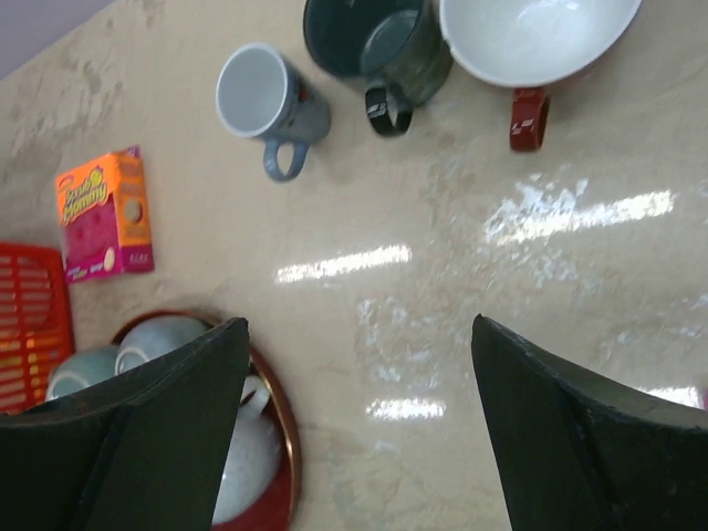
Sideways, where's the red-handled mug at pixel (531, 32) compared to the fingertips (m)?
=> Right: 0.120 meters.
How far is the red-handled mug at pixel (531, 32) in front of your fingers, counting only the direction they point (m)?
=> Approx. 0.243 meters.
